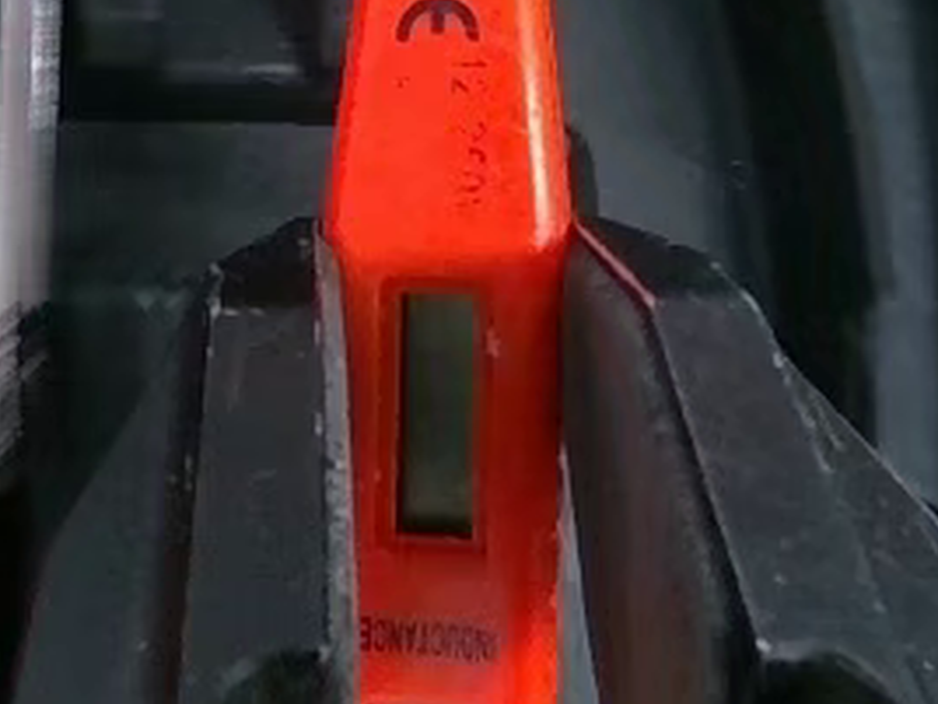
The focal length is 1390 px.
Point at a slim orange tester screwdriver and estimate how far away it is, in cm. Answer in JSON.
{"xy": [446, 152], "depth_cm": 9.3}
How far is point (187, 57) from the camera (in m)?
0.138
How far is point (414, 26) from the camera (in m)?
0.095
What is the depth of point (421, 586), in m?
0.092
